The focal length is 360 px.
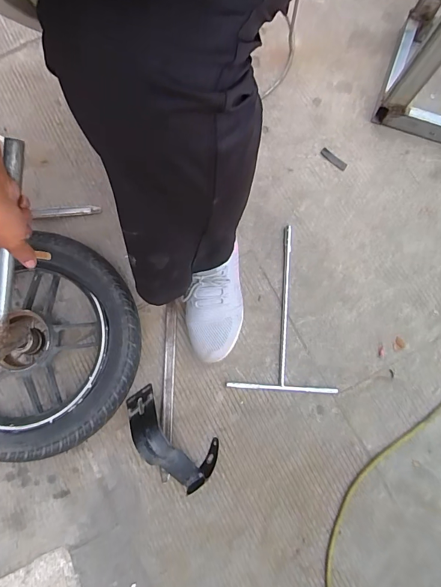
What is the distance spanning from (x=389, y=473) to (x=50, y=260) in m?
0.65

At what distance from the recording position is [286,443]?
59.9 cm

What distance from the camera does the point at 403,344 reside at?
0.63 m

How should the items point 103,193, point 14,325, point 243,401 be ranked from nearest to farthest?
point 14,325 < point 243,401 < point 103,193

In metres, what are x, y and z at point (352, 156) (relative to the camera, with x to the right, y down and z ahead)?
(0.261, -0.272, 0.706)

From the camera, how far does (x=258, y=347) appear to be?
24.83 inches

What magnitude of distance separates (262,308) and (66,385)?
371 mm

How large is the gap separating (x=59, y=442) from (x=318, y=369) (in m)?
0.43

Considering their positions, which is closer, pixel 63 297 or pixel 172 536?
pixel 172 536

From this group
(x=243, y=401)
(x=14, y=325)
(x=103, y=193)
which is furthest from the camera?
(x=103, y=193)

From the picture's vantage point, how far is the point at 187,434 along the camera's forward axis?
0.60 m

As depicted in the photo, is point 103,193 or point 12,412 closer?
point 12,412

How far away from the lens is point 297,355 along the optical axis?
2.052 feet

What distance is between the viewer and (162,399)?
60.6 centimetres

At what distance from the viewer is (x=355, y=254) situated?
0.67 m

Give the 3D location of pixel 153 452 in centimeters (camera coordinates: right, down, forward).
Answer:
(-9.5, 22.6, 50.4)

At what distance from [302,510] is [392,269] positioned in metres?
0.45

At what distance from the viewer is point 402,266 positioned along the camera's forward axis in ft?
2.20

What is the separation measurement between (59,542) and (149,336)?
355mm

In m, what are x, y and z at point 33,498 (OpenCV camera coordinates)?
(-0.309, 0.339, 0.588)

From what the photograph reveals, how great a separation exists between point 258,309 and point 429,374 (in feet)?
1.05

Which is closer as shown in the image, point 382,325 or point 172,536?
point 172,536

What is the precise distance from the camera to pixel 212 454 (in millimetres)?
586
